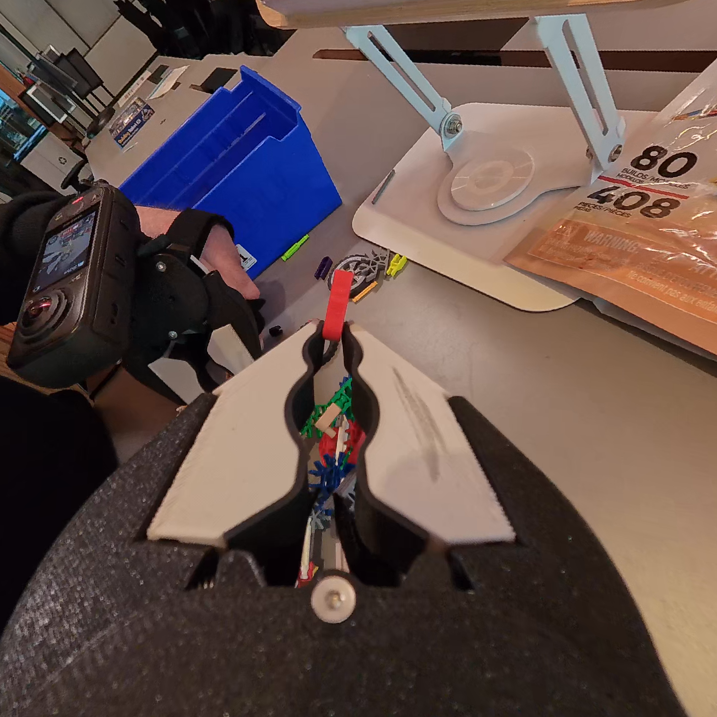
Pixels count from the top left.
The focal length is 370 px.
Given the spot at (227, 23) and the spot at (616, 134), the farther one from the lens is the spot at (227, 23).
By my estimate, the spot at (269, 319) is 0.368 m from the camera.
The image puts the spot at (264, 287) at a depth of 0.395 m.
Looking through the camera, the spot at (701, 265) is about 0.199 m away.
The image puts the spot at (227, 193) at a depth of 0.327 m.
